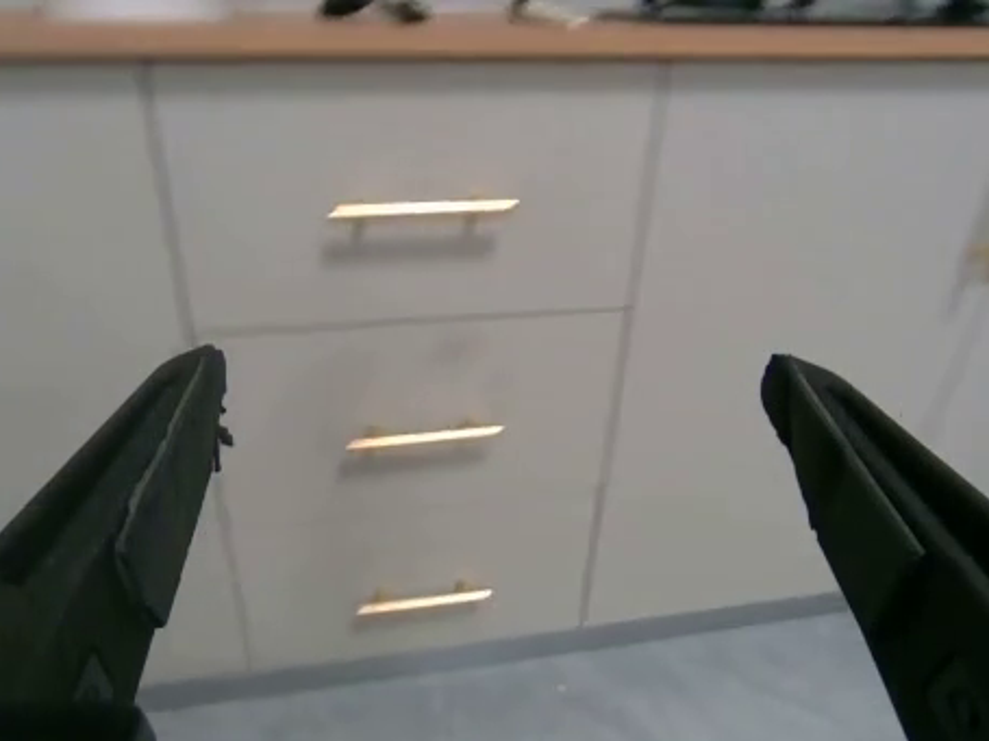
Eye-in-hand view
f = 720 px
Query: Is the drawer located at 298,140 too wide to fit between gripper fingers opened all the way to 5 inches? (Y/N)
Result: Y
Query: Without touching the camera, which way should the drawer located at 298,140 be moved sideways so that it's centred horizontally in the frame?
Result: right
